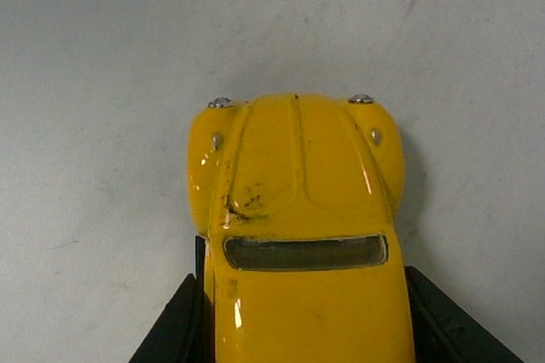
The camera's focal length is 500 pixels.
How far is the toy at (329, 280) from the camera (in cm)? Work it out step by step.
Actual span ~ 3.5 cm
Edges: (205, 286), (404, 278)
Span in the image = sqrt((404 - 205)**2 + (286 - 278)**2) = 199 px
Depth = focal length * actual span / span in the image = 500 * 3.5 / 199 = 8.8 cm
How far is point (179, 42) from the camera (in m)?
0.129
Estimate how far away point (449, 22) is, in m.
0.133
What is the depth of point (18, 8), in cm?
13.0
